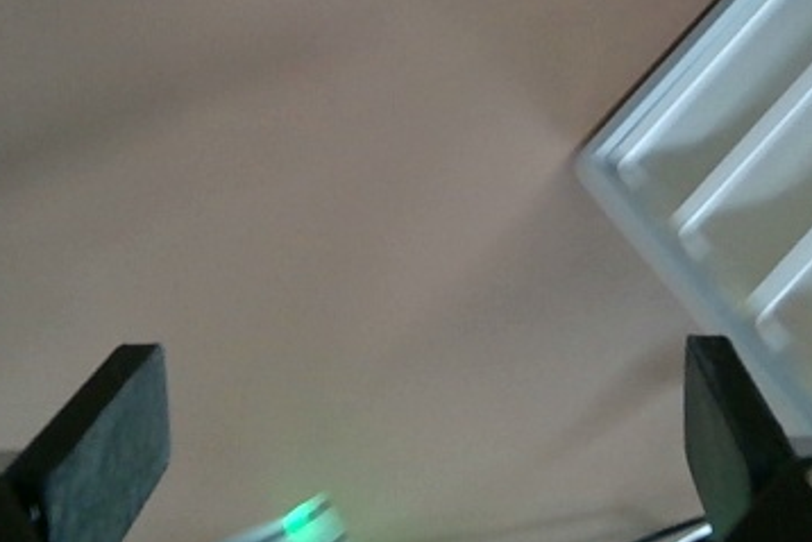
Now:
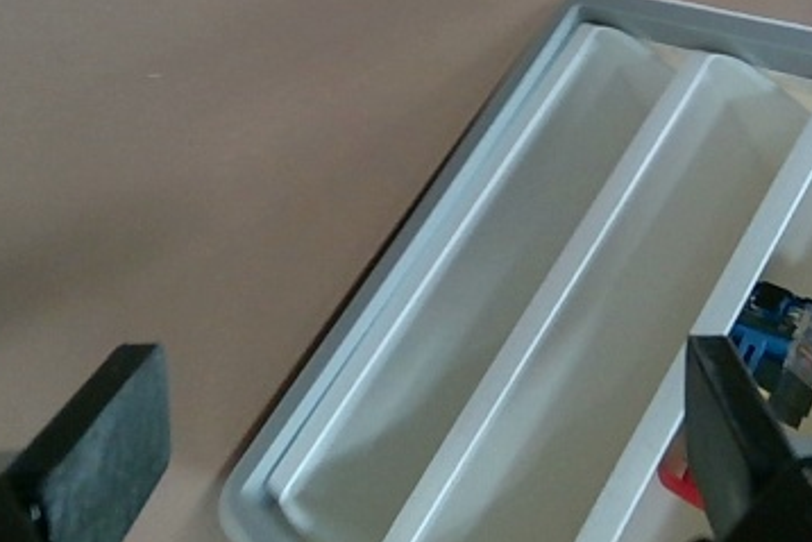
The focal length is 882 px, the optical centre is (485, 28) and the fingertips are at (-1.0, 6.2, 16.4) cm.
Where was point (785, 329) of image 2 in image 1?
out of view
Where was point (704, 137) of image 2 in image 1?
out of view
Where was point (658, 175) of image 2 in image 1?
out of view
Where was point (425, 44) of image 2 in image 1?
out of view
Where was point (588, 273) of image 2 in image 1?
out of view
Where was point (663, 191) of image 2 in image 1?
out of view
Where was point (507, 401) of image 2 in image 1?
[804, 110]
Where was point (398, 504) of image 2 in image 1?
[704, 182]
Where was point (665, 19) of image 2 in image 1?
out of view
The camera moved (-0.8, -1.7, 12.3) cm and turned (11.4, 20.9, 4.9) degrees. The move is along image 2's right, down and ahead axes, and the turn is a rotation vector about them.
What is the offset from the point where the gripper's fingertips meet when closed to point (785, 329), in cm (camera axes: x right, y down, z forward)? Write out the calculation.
In image 1: out of view, so can't triangulate
Estimated depth ≈ 29.6 cm
Right of the camera ≈ 10.2 cm
Down from the camera ≈ 10.2 cm
Offset = (right, down, depth) - fingertips = (10.2, 10.2, 29.6) - (-1.0, 6.2, 16.4) = (11.2, 4.0, 13.2) cm
Between the fingers? no
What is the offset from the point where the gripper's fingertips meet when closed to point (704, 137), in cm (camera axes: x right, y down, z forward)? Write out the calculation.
In image 1: out of view, so can't triangulate
Estimated depth ≈ 38.5 cm
Right of the camera = (x - centre x) * depth / focal length = (704 - 485) * 38.5 / 882 = 9.6 cm
Down from the camera = (y - centre y) * depth / focal length = (137 - 28) * 38.5 / 882 = 4.8 cm
Offset = (right, down, depth) - fingertips = (9.6, 4.8, 38.5) - (-1.0, 6.2, 16.4) = (10.6, -1.4, 22.1) cm
Between the fingers? no
